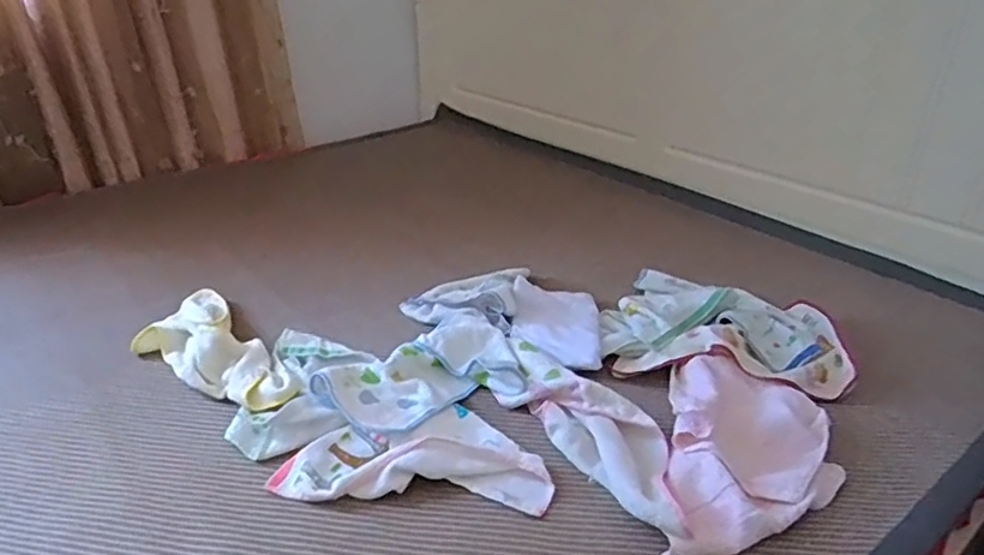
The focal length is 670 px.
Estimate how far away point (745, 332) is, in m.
1.05
